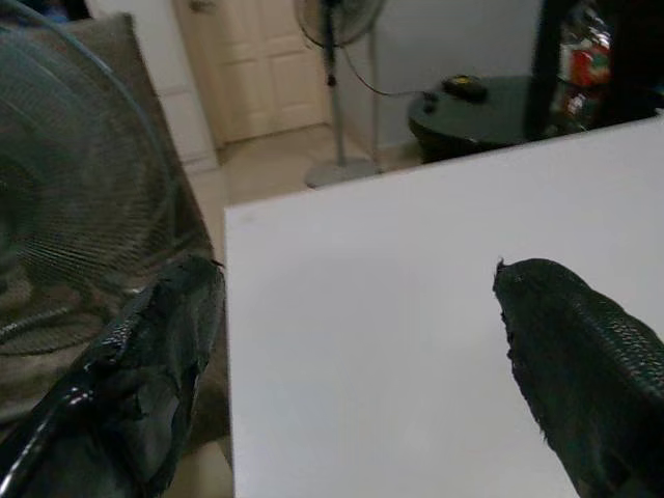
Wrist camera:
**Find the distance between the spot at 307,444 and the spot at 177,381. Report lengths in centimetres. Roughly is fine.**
17 centimetres.

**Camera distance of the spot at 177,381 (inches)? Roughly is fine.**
3 inches.

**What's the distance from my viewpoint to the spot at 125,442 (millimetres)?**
61 millimetres.

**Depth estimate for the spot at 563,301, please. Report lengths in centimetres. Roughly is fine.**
7 centimetres.

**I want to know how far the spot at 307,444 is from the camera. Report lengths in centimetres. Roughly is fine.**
22 centimetres.

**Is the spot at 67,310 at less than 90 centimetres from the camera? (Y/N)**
Y.

